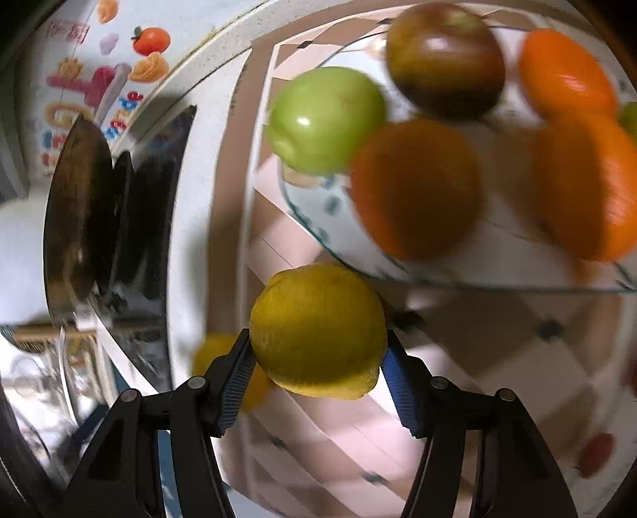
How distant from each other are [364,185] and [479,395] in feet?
0.27

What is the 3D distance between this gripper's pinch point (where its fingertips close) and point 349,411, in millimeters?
55

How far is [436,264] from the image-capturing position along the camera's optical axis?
0.10 m

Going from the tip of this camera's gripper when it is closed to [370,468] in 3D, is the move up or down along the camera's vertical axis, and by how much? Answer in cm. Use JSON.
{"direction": "down", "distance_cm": 9.8}

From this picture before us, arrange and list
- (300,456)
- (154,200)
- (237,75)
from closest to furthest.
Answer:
(300,456), (237,75), (154,200)

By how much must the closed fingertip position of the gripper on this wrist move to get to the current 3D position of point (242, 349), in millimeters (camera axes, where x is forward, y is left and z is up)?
(-35, 32, 4)

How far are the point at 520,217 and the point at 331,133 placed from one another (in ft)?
0.31

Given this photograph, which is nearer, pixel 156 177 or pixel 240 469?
pixel 240 469

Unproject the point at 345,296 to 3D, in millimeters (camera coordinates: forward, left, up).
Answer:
(88, -10, -9)

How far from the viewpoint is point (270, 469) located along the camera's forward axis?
0.17 m

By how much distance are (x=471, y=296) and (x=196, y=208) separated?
0.24 metres

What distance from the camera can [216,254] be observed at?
0.644 feet

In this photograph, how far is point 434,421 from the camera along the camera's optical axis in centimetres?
5.4

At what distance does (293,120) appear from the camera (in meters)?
0.09

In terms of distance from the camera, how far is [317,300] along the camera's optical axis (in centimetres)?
8.6

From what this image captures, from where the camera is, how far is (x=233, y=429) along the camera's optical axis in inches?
7.44

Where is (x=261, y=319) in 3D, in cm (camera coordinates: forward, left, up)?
(9.3, 2.2, -1.9)

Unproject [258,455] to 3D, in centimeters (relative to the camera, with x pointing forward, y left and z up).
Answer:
(17.4, 5.4, -17.0)

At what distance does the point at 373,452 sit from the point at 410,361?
93 mm

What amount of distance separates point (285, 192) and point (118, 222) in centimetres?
23.9

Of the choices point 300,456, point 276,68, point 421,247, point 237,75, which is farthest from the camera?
point 237,75

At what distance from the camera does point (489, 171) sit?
0.303 feet

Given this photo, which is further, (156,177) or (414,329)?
(156,177)

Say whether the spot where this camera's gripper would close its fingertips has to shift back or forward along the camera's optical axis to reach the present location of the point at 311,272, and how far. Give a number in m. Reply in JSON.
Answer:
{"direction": "back", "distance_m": 0.035}

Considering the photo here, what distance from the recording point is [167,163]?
0.847 feet

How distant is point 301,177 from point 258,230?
61 millimetres

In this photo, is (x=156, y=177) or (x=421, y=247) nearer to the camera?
(x=421, y=247)
